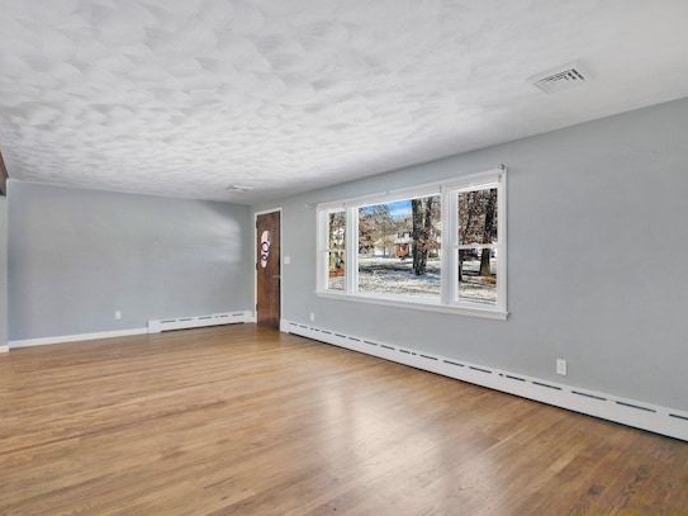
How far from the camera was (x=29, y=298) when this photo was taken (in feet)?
17.9

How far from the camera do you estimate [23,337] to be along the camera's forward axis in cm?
539

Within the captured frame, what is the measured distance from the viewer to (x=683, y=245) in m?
2.50

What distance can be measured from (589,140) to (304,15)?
2.46 meters

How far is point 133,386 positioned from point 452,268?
343cm

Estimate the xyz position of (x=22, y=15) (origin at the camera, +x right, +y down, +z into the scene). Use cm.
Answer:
(-144, -108, 174)

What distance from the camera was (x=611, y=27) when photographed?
176 cm

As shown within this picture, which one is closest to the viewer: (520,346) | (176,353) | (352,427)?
(352,427)

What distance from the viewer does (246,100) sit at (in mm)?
2633

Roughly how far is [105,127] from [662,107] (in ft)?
13.9

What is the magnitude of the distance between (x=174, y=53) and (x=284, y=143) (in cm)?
153

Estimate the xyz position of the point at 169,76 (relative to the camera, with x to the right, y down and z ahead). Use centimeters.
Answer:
(-105, -109, 231)

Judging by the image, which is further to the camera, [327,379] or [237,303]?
[237,303]

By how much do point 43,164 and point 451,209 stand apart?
15.0 ft

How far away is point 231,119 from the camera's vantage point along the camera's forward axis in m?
2.98

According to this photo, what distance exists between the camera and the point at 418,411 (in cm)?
304

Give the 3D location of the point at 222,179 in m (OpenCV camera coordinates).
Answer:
(-1.61, -1.04, 5.08)

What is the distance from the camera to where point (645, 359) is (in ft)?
8.71

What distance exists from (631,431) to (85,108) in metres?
4.58

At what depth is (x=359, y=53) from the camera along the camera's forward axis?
2032mm

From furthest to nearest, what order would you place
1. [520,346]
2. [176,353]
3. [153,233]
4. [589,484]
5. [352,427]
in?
[153,233] → [176,353] → [520,346] → [352,427] → [589,484]

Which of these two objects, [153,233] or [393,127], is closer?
[393,127]

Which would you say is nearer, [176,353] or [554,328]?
[554,328]
